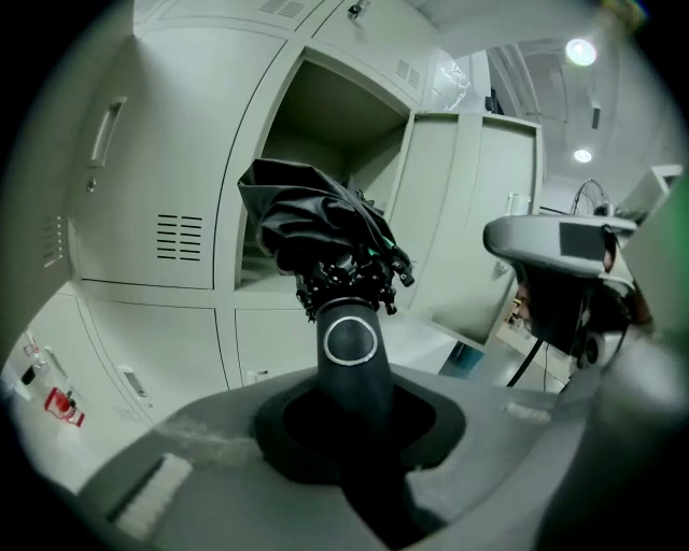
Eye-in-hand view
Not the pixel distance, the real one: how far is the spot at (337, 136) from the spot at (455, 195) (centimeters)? 44.2
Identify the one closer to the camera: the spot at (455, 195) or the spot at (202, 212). spot at (202, 212)
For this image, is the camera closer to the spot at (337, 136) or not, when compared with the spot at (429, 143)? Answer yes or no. no
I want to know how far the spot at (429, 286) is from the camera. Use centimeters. 26.5
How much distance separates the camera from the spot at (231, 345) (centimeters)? 23.4
